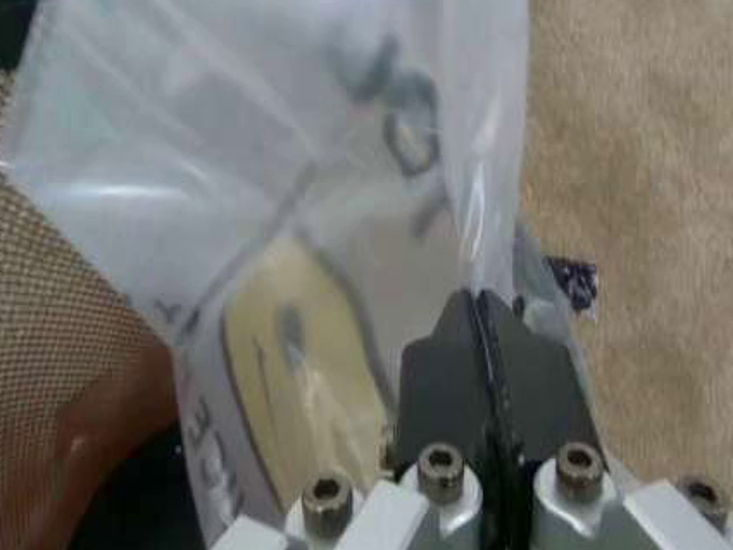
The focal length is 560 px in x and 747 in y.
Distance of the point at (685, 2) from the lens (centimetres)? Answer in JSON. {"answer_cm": 61.4}
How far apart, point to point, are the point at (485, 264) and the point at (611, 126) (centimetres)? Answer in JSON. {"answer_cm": 45.6}
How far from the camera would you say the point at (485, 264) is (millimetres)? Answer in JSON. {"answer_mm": 135}
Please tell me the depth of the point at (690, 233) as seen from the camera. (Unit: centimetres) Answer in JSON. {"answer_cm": 48.9}
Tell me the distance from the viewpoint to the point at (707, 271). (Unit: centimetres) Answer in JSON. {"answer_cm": 47.5}
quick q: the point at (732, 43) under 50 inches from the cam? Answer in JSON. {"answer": true}
